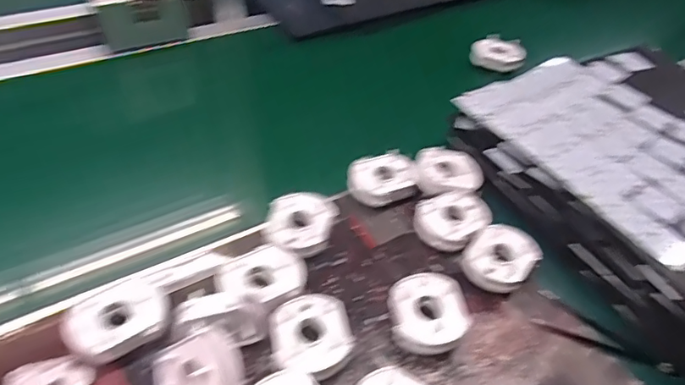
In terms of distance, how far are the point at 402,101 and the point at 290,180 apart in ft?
1.000

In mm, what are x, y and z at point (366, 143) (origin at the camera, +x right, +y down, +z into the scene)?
(46, -93, 977)

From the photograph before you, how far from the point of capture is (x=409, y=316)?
45.5cm

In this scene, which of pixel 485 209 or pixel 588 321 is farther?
pixel 485 209

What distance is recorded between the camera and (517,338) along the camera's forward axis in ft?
1.555

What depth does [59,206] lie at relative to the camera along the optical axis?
3.444ft

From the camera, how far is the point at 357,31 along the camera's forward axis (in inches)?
34.69

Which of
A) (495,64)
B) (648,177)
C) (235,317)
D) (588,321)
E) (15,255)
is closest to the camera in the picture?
(235,317)

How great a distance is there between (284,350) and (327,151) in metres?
0.618

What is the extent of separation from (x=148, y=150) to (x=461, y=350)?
77.2 cm

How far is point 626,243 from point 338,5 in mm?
638

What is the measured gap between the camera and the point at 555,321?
0.496 m

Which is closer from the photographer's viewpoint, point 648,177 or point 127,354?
point 127,354

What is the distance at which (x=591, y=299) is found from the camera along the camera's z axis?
1.694ft

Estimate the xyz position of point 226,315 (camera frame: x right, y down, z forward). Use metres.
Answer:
(-0.093, 0.099, 0.434)

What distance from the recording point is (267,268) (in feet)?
1.613

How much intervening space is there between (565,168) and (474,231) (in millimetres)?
125

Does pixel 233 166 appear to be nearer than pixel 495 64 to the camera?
No

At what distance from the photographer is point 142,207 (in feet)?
3.549

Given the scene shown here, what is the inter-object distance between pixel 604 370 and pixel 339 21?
0.654 metres

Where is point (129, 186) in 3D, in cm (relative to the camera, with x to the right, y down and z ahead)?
(-41.2, -1.3, 105.6)

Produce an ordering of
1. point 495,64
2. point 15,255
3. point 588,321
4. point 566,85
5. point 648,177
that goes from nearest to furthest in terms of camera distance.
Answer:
point 588,321, point 648,177, point 566,85, point 495,64, point 15,255

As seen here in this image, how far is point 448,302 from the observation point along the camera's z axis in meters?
0.466
